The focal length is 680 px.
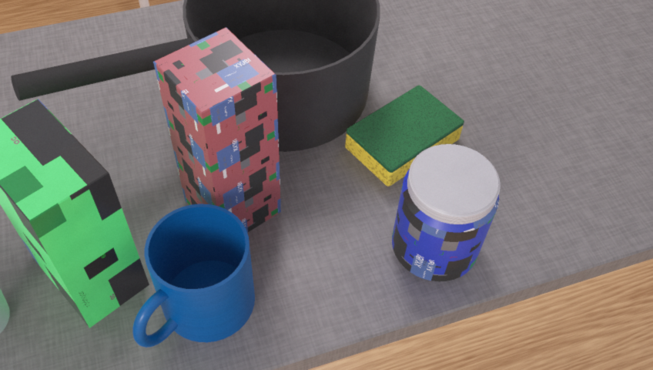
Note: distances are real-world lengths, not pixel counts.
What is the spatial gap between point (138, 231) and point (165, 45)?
18.0 centimetres

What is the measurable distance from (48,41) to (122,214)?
0.386 metres

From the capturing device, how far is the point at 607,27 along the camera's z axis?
86.5 centimetres

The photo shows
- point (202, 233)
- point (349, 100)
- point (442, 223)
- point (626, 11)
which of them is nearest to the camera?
point (442, 223)

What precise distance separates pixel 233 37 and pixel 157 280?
0.202 metres

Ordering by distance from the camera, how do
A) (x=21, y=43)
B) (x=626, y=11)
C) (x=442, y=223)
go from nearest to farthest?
(x=442, y=223) < (x=21, y=43) < (x=626, y=11)

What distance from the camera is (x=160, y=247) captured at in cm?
57.4

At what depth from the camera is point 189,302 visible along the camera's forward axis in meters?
0.533

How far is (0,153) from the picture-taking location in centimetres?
49.7

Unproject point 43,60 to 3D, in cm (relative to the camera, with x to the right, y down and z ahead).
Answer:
(-33.1, -14.5, 79.5)

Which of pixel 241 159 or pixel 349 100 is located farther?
pixel 349 100

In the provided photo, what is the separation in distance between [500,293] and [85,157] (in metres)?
0.384

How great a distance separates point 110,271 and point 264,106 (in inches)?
7.43

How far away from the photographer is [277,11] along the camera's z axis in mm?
814

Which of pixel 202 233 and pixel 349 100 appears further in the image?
pixel 349 100

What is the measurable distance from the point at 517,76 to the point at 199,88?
0.438 meters

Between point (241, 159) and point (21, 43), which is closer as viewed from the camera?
point (241, 159)

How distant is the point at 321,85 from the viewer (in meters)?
0.655

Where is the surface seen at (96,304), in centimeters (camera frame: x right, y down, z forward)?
(-19.6, 10.2, 58.1)

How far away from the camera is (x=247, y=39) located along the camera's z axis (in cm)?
82.3

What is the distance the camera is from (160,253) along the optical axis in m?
0.578

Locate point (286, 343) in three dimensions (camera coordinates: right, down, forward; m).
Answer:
(-0.035, 0.138, 0.595)

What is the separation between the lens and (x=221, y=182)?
1.888 feet
